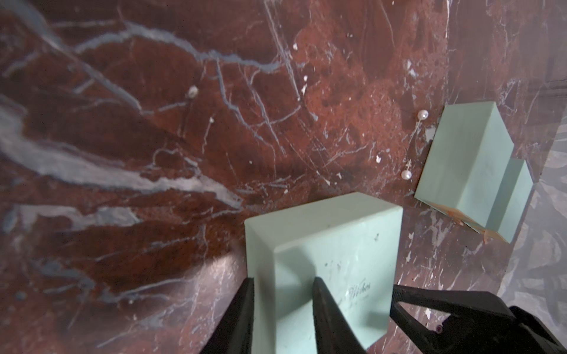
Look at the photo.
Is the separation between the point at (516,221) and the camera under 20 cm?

nope

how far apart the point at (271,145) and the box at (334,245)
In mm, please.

Roughly 59 mm in a straight line.

